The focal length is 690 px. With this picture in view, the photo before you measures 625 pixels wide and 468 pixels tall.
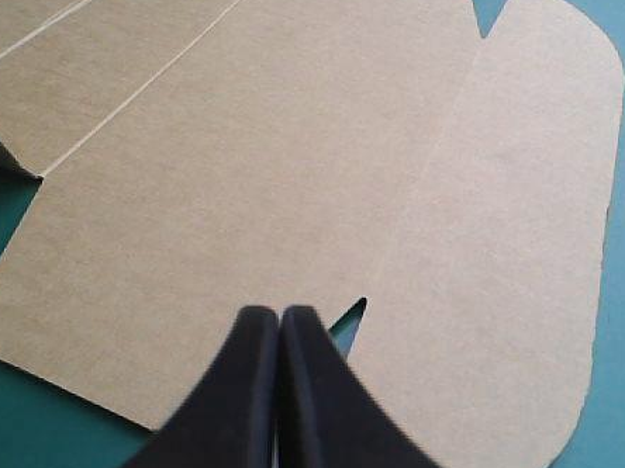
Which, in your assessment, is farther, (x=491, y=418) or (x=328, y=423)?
(x=491, y=418)

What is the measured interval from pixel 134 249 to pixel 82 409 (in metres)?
0.086

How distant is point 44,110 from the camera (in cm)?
40.6

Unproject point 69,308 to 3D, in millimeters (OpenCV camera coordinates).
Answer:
(-110, 34, 314)

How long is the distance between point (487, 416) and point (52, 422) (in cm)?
17.7

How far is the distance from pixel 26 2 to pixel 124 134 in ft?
0.566

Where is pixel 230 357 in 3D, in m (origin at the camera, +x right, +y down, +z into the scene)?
(-0.012, 0.017, 0.099)

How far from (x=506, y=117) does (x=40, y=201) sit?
290mm

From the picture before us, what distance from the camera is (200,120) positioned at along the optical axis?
41.7 cm

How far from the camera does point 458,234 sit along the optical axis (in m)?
0.376

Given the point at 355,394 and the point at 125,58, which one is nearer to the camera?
the point at 355,394

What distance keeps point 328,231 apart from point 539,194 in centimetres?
12.9

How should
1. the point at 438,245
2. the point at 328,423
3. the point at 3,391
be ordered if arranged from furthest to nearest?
the point at 438,245 → the point at 3,391 → the point at 328,423

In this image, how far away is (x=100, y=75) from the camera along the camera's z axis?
17.24 inches

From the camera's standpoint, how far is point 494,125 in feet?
1.466

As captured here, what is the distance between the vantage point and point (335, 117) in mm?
434

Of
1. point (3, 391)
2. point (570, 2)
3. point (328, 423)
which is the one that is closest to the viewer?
point (328, 423)

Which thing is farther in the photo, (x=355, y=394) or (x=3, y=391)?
(x=3, y=391)

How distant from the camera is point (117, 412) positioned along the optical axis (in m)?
0.284

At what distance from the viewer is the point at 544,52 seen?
1.691 ft

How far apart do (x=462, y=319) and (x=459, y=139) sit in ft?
0.454

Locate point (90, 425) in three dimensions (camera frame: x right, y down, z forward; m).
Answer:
(-0.088, 0.075, 0.280)

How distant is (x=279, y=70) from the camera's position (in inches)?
18.22
